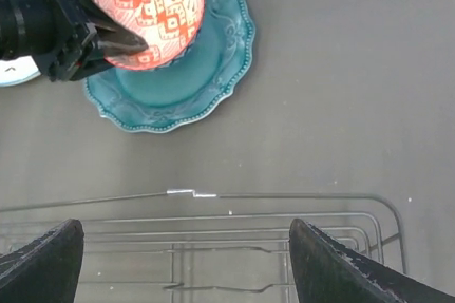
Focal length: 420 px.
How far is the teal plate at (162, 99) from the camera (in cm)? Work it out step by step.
Physical size: about 19.3 cm
Edges: (118, 125), (246, 4)
Size in the image = sqrt((246 - 118)^2 + (125 - 4)^2) = 176 px
Distance from the camera = focal length * physical size / size in the image = 420 * 19.3 / 176 = 46.1 cm
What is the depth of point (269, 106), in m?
0.438
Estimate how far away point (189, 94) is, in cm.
45.7
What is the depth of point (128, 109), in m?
0.464
